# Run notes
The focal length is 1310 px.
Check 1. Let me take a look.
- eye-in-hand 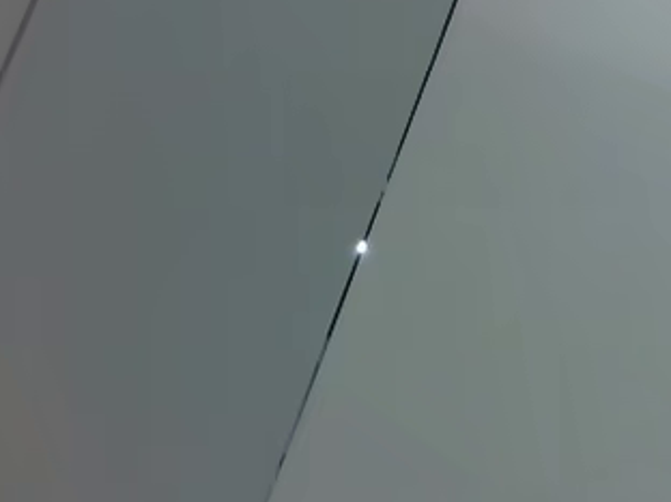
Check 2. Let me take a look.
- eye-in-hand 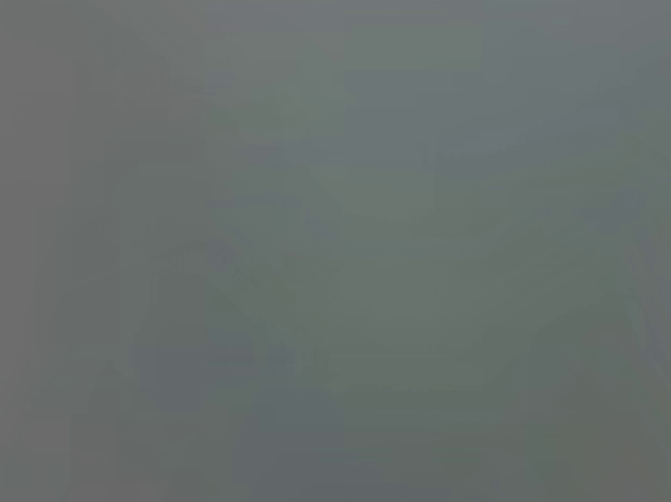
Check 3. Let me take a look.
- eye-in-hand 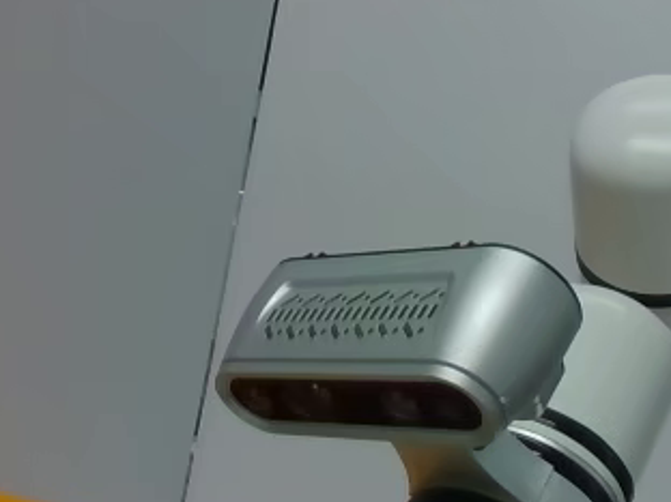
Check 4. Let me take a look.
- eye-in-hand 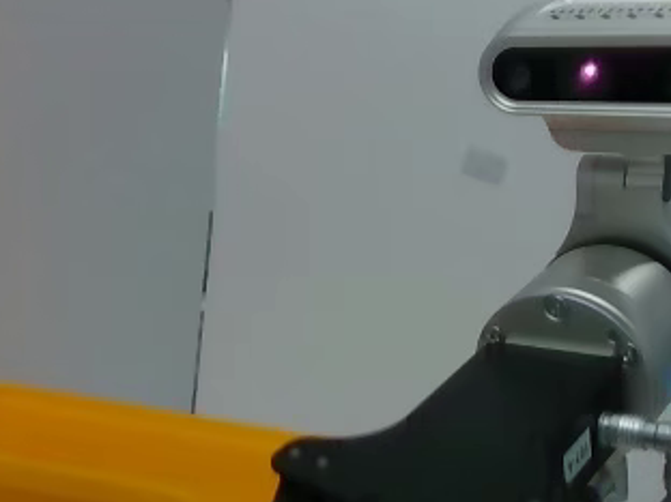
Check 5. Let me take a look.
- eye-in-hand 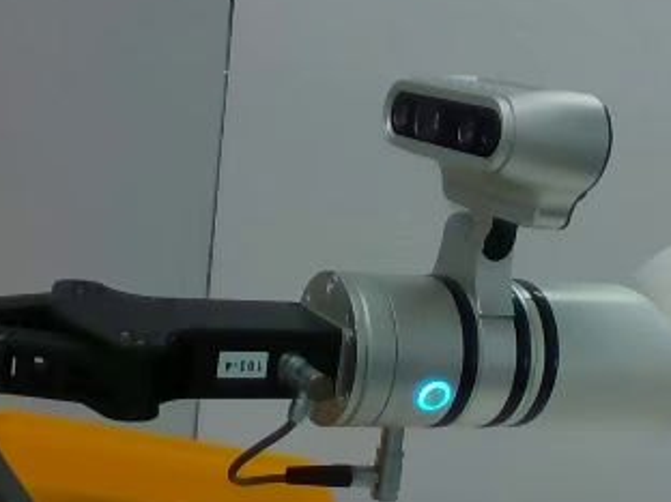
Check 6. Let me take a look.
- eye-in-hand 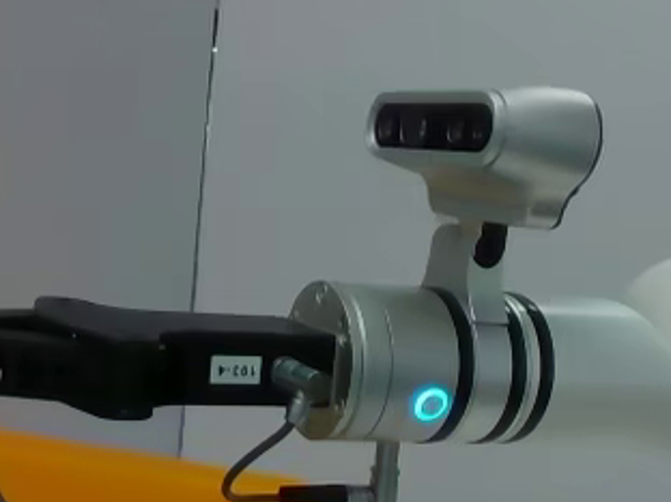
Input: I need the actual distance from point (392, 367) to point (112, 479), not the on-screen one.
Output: about 20.3 cm
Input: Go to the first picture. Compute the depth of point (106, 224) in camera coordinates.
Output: about 65.6 cm
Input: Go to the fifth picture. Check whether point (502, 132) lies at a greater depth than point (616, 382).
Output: no
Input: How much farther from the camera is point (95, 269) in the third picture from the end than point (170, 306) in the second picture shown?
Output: 39.3 cm
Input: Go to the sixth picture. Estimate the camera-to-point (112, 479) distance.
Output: about 64.4 cm
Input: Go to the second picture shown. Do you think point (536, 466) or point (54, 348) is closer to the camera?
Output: point (54, 348)
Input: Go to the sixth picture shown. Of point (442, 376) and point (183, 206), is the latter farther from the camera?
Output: yes
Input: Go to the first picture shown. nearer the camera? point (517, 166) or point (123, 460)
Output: point (123, 460)
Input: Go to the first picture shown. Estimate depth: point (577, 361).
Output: about 88.6 cm
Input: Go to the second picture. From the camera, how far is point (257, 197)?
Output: about 46.9 cm
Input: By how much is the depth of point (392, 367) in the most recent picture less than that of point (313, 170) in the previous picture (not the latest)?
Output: 49.5 cm
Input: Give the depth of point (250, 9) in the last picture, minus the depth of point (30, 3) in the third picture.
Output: 28.4 cm
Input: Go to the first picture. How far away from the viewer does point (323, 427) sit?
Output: about 90.8 cm
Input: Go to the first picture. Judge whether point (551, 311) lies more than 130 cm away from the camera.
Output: no
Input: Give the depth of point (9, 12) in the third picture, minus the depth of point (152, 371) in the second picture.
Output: 26.2 cm
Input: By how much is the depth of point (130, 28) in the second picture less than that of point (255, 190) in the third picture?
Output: 51.8 cm
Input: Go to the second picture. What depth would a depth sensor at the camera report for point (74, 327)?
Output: about 42.7 cm
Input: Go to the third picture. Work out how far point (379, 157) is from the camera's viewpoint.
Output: about 94.9 cm
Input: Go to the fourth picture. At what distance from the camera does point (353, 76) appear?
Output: about 95.3 cm
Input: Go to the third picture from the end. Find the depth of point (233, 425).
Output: about 60.1 cm
